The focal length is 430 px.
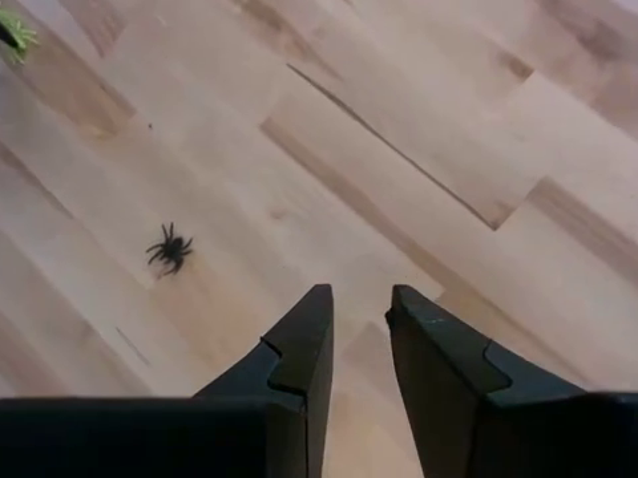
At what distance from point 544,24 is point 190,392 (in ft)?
1.031

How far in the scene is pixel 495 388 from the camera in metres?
0.061

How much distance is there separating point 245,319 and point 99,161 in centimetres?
15.5

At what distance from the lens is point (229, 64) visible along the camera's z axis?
0.292 meters

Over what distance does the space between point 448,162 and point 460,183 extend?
1.5 centimetres

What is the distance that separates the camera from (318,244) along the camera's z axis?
0.271 meters

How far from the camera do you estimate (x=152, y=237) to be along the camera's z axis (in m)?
0.296

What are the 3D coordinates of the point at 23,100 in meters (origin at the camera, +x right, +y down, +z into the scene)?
(-0.221, -0.104, 0.327)

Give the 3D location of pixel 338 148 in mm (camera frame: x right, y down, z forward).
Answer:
(12, -57, 272)

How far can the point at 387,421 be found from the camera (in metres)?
0.255

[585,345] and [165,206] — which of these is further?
[165,206]

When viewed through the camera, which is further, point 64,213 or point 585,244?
point 64,213

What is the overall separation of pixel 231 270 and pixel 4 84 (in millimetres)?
233

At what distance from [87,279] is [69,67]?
0.512ft

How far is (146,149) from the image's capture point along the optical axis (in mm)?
301

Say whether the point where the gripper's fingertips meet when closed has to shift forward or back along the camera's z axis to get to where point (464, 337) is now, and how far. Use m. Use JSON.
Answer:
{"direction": "back", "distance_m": 0.032}

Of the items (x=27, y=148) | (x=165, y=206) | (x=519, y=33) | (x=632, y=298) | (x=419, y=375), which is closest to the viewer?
(x=419, y=375)

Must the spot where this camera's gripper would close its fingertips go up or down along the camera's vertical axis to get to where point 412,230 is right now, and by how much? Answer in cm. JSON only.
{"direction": "up", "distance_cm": 2.4}

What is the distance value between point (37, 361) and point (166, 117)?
19.5 cm

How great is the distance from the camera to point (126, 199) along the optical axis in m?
0.302

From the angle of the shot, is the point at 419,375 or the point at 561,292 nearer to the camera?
the point at 419,375

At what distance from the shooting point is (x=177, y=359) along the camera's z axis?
0.941 feet

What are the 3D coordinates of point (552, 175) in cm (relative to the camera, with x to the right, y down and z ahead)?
(13.3, -3.6, 24.4)

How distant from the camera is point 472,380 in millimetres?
64

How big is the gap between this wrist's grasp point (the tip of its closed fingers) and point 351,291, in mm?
157

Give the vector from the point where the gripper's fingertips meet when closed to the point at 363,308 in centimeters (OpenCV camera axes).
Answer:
(1.4, 2.4, 15.4)

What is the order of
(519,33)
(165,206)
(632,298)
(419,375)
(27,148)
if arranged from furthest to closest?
1. (27,148)
2. (165,206)
3. (519,33)
4. (632,298)
5. (419,375)
